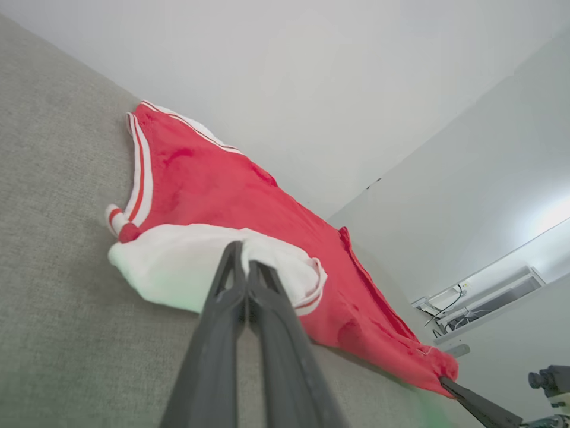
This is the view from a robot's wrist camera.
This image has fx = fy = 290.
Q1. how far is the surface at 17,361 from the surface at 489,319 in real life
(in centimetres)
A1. Roughly 174.2 centimetres in a straight line.

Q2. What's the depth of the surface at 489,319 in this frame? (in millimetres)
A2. It's 1444 millimetres away.

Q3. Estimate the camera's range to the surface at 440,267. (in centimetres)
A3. The depth is 133.8 centimetres.

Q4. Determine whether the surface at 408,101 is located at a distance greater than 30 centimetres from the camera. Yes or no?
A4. yes

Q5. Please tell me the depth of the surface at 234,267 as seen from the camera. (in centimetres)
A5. I'd estimate 8.7 centimetres.

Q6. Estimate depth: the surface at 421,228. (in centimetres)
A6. About 109.1 centimetres.

